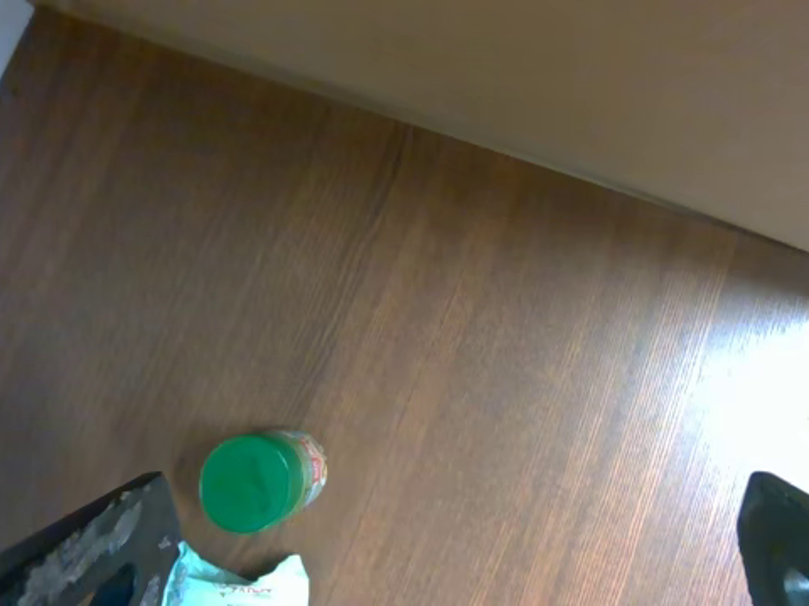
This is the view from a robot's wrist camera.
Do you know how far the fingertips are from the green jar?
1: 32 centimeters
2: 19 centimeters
1

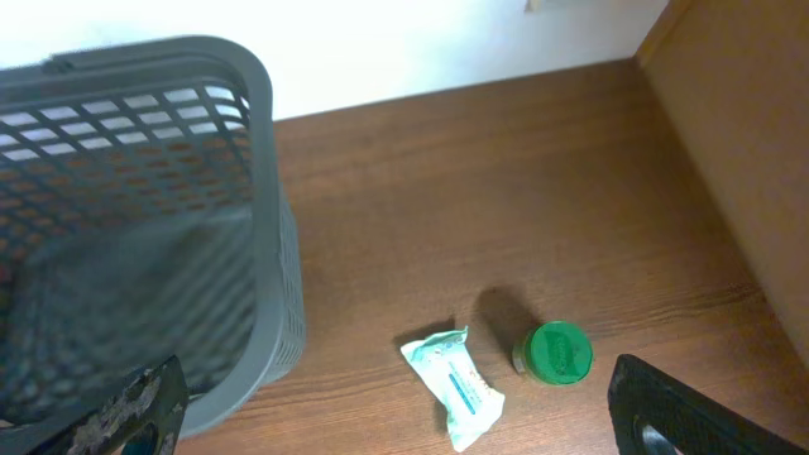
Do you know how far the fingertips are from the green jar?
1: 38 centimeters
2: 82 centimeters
1

